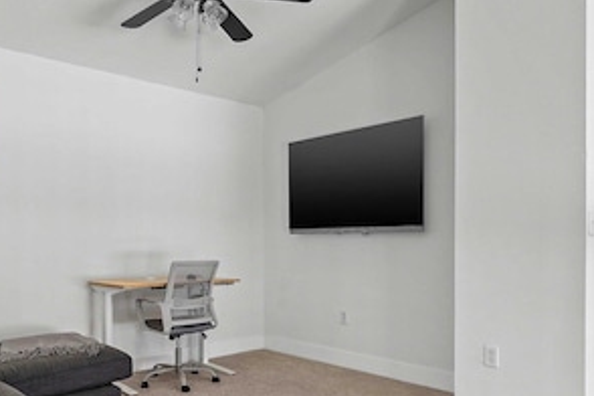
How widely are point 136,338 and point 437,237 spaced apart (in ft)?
8.48

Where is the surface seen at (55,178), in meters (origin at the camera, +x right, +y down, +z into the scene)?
(-1.88, -0.14, 4.29)

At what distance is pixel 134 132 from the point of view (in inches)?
189

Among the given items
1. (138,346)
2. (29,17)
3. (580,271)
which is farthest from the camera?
(138,346)

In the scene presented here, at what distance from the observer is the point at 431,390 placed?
4178mm

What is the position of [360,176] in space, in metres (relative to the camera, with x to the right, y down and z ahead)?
(0.52, -0.17, 4.80)

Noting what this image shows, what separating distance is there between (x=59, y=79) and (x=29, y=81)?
239 mm

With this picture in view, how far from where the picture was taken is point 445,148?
434 cm

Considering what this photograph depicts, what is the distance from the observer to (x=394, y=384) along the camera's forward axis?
4.33m

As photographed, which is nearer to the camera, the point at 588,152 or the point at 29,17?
the point at 588,152

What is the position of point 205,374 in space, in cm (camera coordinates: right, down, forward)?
(-76, 145, 451)

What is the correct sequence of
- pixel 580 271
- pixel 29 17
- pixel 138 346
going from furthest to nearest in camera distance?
pixel 138 346
pixel 29 17
pixel 580 271

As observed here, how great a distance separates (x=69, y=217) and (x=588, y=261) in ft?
11.7

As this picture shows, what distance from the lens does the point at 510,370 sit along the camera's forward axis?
3.22 m

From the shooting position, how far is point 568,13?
310 centimetres

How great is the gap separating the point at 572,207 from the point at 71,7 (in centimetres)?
324

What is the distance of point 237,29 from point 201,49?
42.7 inches

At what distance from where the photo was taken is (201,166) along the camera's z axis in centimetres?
528

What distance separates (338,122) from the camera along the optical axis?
511 centimetres

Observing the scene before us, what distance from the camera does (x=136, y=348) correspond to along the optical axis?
4638mm

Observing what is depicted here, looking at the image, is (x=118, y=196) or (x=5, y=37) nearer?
(x=5, y=37)

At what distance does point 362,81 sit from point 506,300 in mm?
2374

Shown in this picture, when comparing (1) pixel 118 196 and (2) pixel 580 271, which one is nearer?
(2) pixel 580 271
